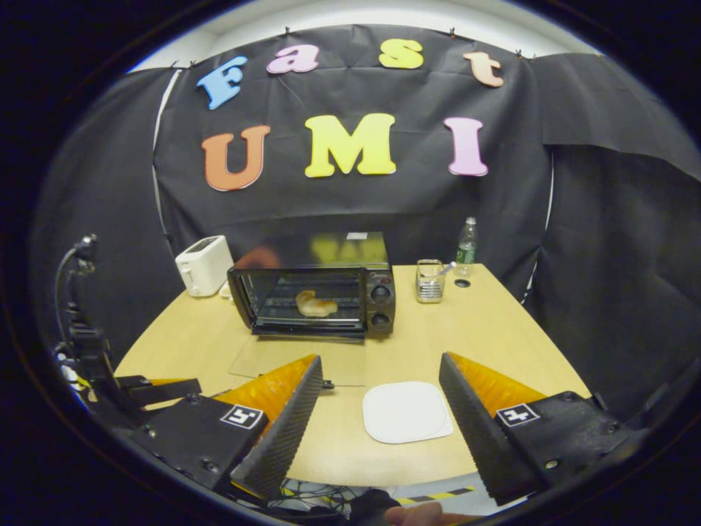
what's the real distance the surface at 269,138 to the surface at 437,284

87.1 cm

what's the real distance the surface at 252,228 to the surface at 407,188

66.1 cm

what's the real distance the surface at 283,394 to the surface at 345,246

47.2 cm

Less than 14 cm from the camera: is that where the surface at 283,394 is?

Yes

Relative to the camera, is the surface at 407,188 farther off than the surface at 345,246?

Yes

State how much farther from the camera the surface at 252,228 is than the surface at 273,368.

47.8 cm

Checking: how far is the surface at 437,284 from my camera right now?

61.2 cm

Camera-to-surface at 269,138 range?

77.1 cm

